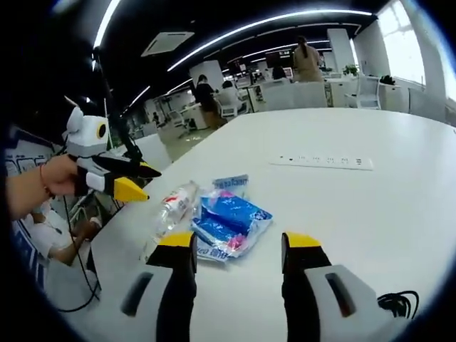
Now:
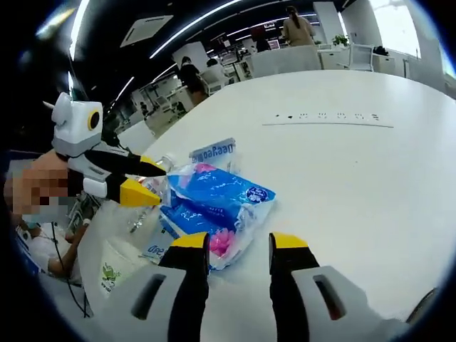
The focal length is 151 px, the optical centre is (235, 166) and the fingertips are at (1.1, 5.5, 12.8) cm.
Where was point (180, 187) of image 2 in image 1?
[210, 206]
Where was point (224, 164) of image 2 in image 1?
[239, 193]
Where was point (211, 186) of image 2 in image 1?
[231, 207]
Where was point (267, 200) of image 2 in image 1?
[267, 219]
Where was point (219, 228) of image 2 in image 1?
[236, 233]
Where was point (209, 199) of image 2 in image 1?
[230, 215]
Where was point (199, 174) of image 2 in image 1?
[223, 198]
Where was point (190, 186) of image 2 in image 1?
[216, 206]
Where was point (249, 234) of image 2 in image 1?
[255, 238]
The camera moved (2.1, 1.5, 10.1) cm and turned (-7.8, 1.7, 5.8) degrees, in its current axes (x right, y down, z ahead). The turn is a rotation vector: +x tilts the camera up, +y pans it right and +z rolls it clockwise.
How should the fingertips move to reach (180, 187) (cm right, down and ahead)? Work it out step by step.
In image 1: (210, 206)
Lens distortion: too large to triangulate
Depth by eye ≈ 19.2 cm
Right of the camera ≈ -7.4 cm
Down from the camera ≈ 2.8 cm
Offset = (right, down, depth) - fingertips = (-7.4, 2.8, 19.2) - (1.1, 5.5, 12.8) = (-8.5, -2.7, 6.4) cm
Between the fingers? no
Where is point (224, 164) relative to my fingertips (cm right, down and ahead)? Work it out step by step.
In image 1: (239, 193)
Lens distortion: too large to triangulate
Depth by eye ≈ 23.7 cm
Right of the camera ≈ -1.9 cm
Down from the camera ≈ -0.3 cm
Offset = (right, down, depth) - fingertips = (-1.9, -0.3, 23.7) - (1.1, 5.5, 12.8) = (-3.0, -5.8, 10.9) cm
Between the fingers? no
